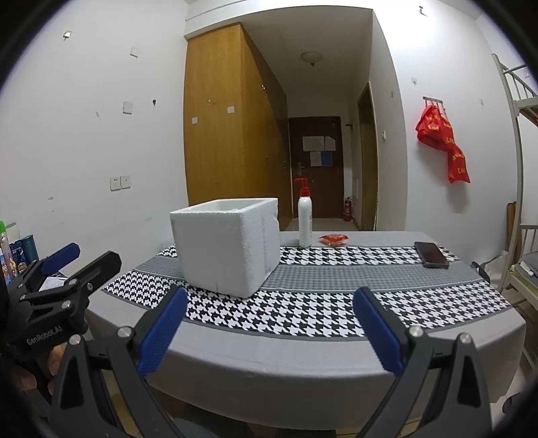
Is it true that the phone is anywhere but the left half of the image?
yes
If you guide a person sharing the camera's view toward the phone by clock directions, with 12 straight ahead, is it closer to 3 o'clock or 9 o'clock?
3 o'clock
